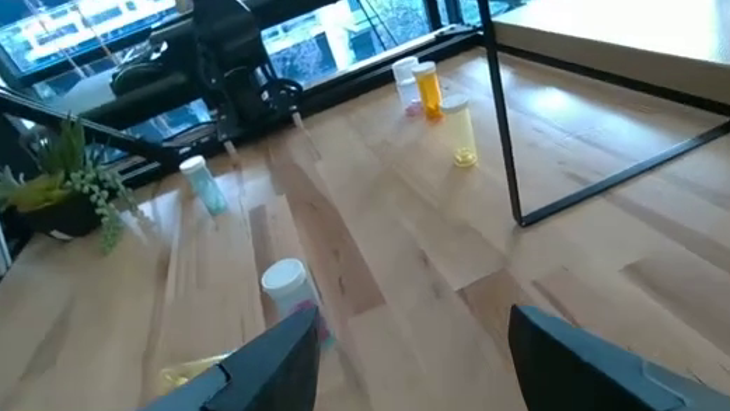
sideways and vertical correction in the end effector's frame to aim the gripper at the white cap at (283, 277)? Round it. Left: 7 centimetres; down: 6 centimetres.
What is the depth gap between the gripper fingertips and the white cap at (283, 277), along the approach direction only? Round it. 15 centimetres.
